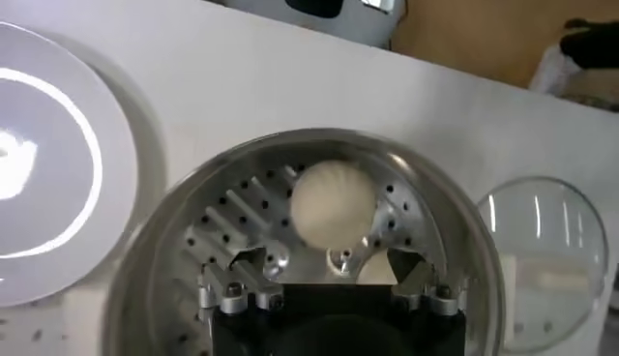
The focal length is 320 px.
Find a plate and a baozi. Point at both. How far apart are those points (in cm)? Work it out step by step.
Plate: pixel (48, 193), depth ≈ 38.2 cm
Baozi: pixel (334, 203), depth ≈ 25.2 cm
Difference in the image plane ≈ 33.9 cm
Depth difference = 38.2 − 25.2 = 13.0 cm
Total distance = √(difference in the image plane² + depth difference²) = √(33.9² + 13.0²) = 36.3 cm
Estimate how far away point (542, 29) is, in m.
1.315
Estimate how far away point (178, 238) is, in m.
0.274
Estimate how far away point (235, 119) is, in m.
0.416
